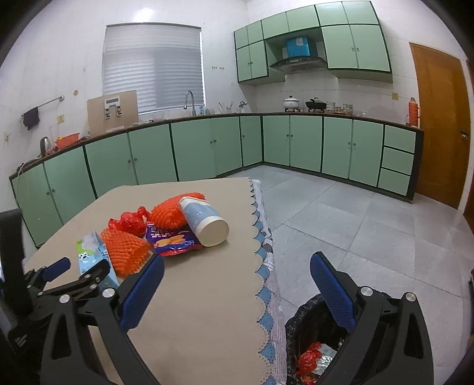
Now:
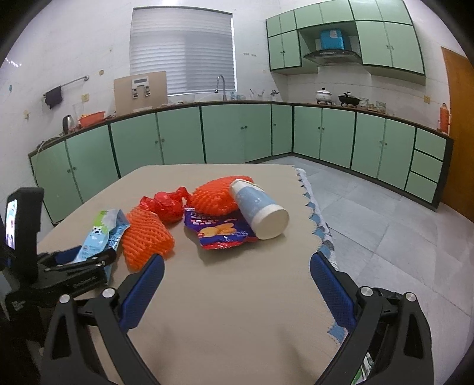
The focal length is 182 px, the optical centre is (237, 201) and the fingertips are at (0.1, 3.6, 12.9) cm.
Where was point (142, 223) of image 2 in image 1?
[116, 240]
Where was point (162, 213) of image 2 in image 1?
[130, 229]
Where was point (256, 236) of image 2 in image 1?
[201, 244]
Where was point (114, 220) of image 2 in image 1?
[95, 241]
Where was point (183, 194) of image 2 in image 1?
[143, 212]
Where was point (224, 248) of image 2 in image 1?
[173, 255]
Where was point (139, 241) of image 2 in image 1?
[122, 252]
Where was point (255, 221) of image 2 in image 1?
[197, 231]
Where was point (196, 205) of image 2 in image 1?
[154, 221]
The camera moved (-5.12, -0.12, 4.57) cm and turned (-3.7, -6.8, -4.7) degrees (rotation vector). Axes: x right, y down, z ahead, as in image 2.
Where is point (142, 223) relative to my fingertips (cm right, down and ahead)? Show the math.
Same point in image 1: (116, 240)
Lens distortion: too large to triangulate
Depth by eye ≈ 23.5 cm
Right of the camera ≈ -13.6 cm
Down from the camera ≈ 3.2 cm
From the fingertips = (right, down, depth) - fingertips = (-13.6, 3.2, 23.5) - (0.1, 3.6, 12.9) = (-13.7, -0.4, 10.6) cm
Would closing now pinch that exact spot? no
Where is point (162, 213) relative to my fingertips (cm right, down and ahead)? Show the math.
Same point in image 1: (130, 229)
Lens distortion: too large to triangulate
Depth by eye ≈ 26.5 cm
Right of the camera ≈ -11.6 cm
Down from the camera ≈ 1.8 cm
From the fingertips = (right, down, depth) - fingertips = (-11.6, 1.8, 26.5) - (0.1, 3.6, 12.9) = (-11.7, -1.8, 13.6) cm
Would closing now pinch that exact spot? no
